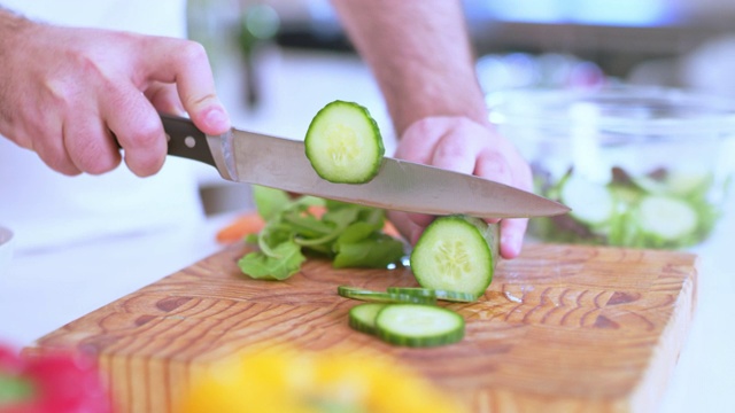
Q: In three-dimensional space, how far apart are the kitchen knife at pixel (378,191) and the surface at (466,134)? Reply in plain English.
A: Around 91 millimetres, point to point.
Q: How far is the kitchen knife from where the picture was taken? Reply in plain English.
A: I'd say 870 millimetres.
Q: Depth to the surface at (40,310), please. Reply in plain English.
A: Around 916 millimetres.
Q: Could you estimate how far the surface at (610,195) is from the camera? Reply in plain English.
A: It's about 1046 millimetres away.
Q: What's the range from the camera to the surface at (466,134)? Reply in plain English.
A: Looks like 932 millimetres.
